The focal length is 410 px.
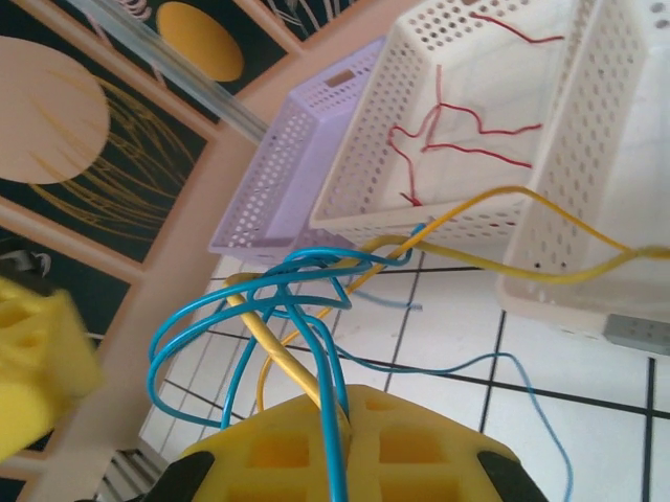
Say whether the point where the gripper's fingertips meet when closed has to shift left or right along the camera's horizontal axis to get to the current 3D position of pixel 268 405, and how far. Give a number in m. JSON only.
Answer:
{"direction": "left", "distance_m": 0.082}

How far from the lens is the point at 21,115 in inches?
27.40

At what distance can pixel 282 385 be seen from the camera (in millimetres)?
495

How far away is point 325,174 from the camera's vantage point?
66.9 cm

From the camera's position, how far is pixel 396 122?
0.548 metres

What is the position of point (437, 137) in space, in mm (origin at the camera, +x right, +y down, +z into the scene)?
(125, -144, 502)

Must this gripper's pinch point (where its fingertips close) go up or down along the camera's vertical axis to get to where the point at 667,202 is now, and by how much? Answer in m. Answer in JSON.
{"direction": "up", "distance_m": 0.071}

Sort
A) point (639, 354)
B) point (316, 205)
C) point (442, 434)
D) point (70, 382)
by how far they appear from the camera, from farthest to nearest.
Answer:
point (316, 205), point (639, 354), point (70, 382), point (442, 434)

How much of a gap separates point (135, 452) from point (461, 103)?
0.777 metres

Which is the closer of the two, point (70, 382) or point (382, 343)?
point (70, 382)

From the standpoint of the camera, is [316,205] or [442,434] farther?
[316,205]

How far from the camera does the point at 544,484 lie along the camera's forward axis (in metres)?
0.259

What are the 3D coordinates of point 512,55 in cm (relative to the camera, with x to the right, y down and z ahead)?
(20.5, -23.0, 47.3)

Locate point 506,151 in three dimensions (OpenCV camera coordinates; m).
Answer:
(0.171, -0.104, 0.411)

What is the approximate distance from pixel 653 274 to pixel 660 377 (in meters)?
0.067

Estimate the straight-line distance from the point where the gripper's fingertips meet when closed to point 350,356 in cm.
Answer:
34.2

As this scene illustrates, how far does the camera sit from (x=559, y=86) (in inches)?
11.62

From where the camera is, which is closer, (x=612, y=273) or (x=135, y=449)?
(x=612, y=273)

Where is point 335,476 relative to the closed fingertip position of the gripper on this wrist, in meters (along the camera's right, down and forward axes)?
(-0.002, -0.004, -0.036)

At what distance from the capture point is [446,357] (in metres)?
0.353

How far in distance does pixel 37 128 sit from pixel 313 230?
574 mm

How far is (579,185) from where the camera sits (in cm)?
29.7

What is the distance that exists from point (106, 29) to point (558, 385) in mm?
941

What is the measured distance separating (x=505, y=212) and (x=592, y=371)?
123mm

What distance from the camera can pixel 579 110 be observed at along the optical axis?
292mm

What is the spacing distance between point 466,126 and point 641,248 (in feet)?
0.826

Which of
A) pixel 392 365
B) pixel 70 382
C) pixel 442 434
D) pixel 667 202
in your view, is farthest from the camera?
pixel 392 365
